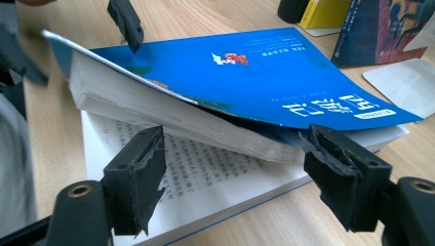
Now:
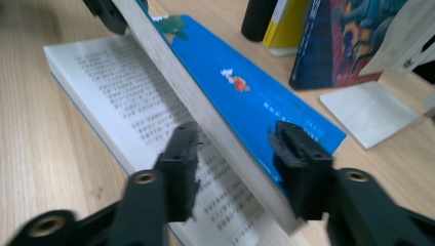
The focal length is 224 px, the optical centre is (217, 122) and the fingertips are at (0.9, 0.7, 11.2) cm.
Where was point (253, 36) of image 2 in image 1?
[291, 18]
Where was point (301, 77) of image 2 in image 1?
[344, 54]
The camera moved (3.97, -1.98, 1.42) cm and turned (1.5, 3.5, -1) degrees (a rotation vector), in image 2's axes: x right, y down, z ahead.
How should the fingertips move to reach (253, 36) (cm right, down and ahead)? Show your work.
Same point in image 1: (291, 18)
Lens distortion: small
Without the rotation = (291, 18) rotated by (-1.5, -3.5, 1) degrees = (277, 28)
Parallax in x = 277 − 253 = 24 px
Pixels from centre = 277 − 217 = 60 px
Depth = (focal length × move right − pixels from centre × move ahead) / parallax = (224 × 3.97 − 60 × 1.42) / 24 = (889.28 − 85.2) / 24 = 804.08 / 24 = 33.5 cm
Right of the camera ≈ 5.5 cm
Down from the camera ≈ -13.1 cm
Offset = (right, down, depth) − fingertips = (5.5, -13.1, 33.5) − (0.9, 0.7, 11.2) = (4.6, -13.8, 22.3) cm
Would closing now pinch that exact spot? no
